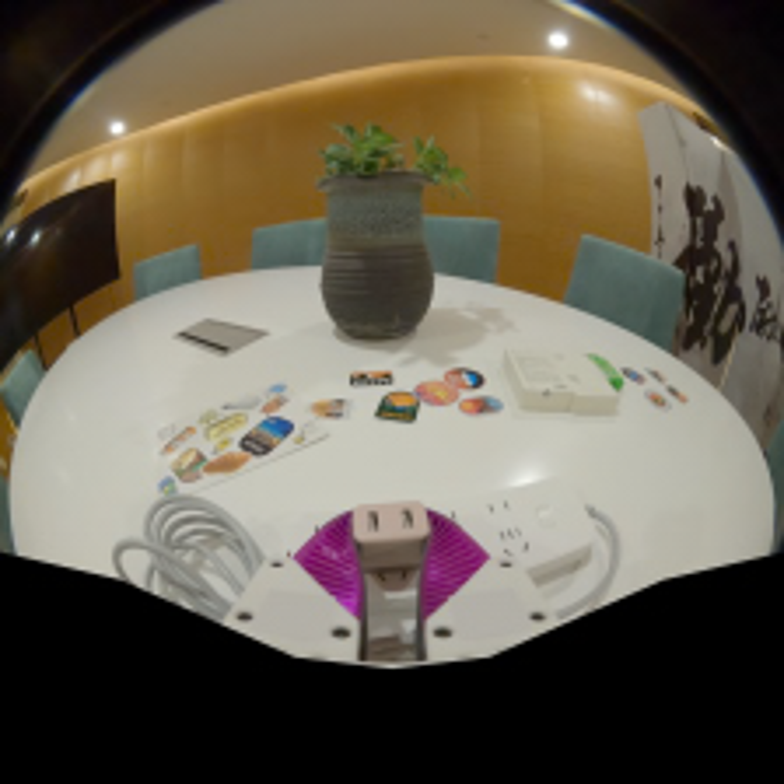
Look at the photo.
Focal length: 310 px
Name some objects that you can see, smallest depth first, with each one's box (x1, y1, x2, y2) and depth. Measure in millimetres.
1. coiled gray cable: [112, 497, 262, 620], 178 mm
2. coiled gray cable: [556, 504, 620, 620], 183 mm
3. sticker sheet: [158, 385, 329, 494], 316 mm
4. green plant: [318, 122, 469, 196], 336 mm
5. round colorful sticker: [458, 396, 504, 416], 364 mm
6. round colorful sticker: [413, 382, 458, 406], 384 mm
7. round colorful sticker: [444, 368, 486, 388], 421 mm
8. dark ceramic vase: [318, 172, 434, 340], 431 mm
9. gray notebook: [175, 318, 266, 357], 568 mm
10. teal chair: [424, 217, 500, 284], 1252 mm
11. teal chair: [133, 245, 203, 301], 1300 mm
12. teal chair: [252, 217, 326, 270], 1411 mm

